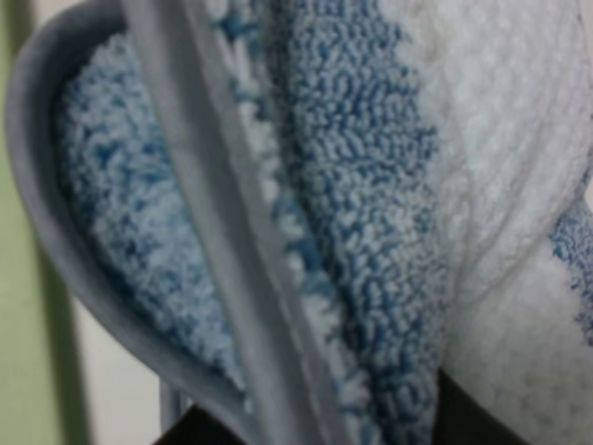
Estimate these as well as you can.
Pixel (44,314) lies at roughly 0.204 meters from the camera.
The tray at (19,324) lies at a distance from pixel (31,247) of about 0.028 meters.
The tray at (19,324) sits 0.202 meters from the camera.
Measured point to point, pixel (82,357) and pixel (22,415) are 0.027 meters apart.
